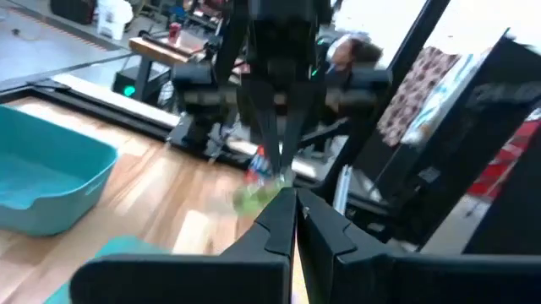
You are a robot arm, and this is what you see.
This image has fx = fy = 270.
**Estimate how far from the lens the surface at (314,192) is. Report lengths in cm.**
It's 72.5 centimeters away.

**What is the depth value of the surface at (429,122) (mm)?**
About 2557 millimeters from the camera.

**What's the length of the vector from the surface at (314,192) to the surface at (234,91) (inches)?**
Estimated: 20.8 inches.

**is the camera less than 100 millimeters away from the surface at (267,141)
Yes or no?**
no

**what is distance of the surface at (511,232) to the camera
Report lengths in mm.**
1669 millimeters.

